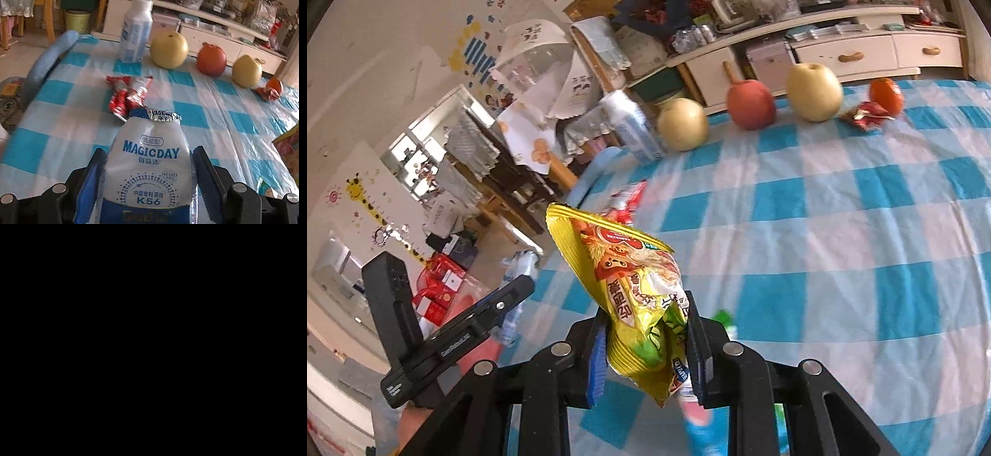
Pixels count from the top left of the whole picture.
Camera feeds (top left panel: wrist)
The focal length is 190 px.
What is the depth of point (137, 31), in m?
0.346
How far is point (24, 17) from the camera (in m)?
1.339
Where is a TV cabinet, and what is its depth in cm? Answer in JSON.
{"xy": [214, 25], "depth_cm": 139.3}
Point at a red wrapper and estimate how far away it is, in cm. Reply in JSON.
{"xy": [128, 95], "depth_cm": 26.5}
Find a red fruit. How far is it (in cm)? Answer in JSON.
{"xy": [212, 61], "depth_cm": 40.6}
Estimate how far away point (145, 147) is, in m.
0.107
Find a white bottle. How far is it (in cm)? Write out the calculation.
Pixel: (137, 33)
Edge pixels: (122, 27), (150, 33)
Size in the image = sqrt((150 - 122)**2 + (33 - 27)**2) = 29 px
Actual size ~ 5.5 cm
Distance = focal length * actual size / size in the image = 190 * 5.5 / 29 = 36.0 cm
